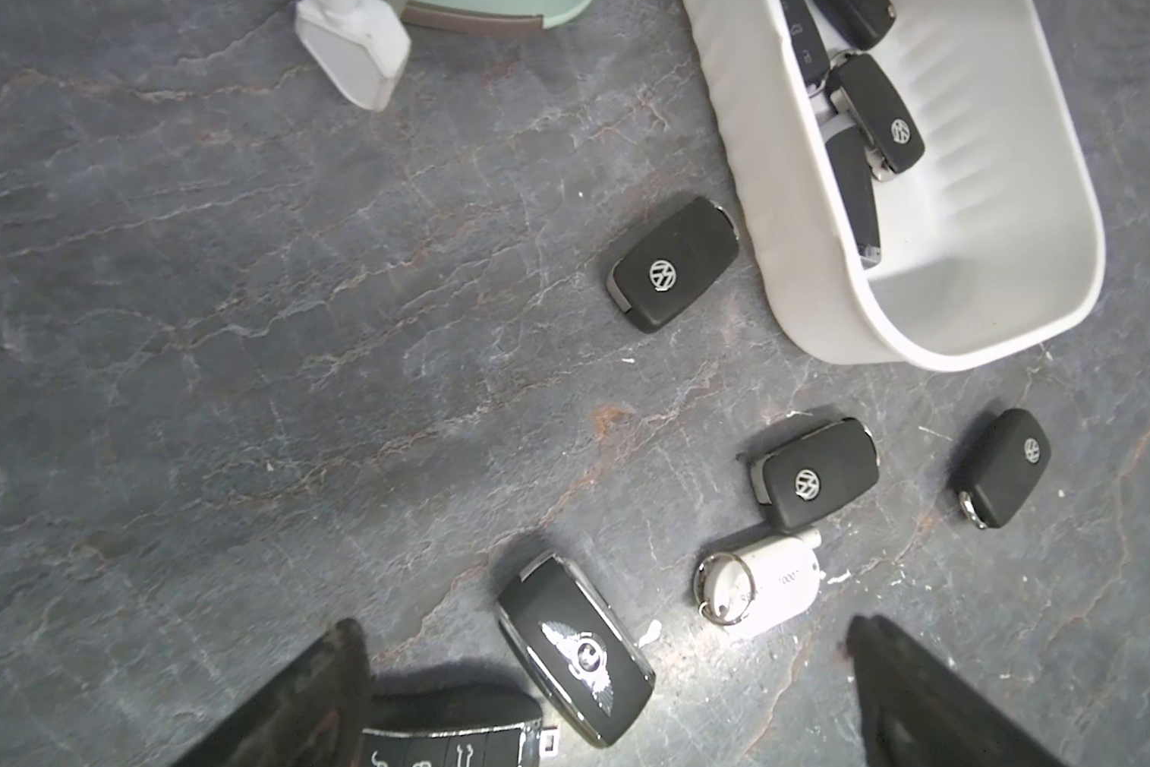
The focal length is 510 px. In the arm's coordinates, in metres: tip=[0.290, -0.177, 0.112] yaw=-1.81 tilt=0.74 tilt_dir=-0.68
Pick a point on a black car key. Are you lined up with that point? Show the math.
Black car key: at (819, 471)
Going straight down, the gripper lands at: (507, 546)
Gap right in the image ≈ 0.134 m
Gap up in the image ≈ 0.024 m
Image right, in the arm's axes = (cos(yaw), sin(yaw)) = (cos(-1.81), sin(-1.81)) = (-0.237, -0.972)
Image up, in the arm's axes = (-sin(yaw), cos(yaw)) = (0.972, -0.237)
Move = gap right · image right + gap up · image up = 0.134 · (-0.237, -0.972) + 0.024 · (0.972, -0.237) = (-0.008, -0.136) m
New position = tip + move = (0.290, -0.177) + (-0.008, -0.136) = (0.282, -0.313) m
Length of the move = √((-0.008)² + (-0.136)²) = 0.136 m
Lined up (within 0.02 m)? 0.136 ≥ 0.02, so no
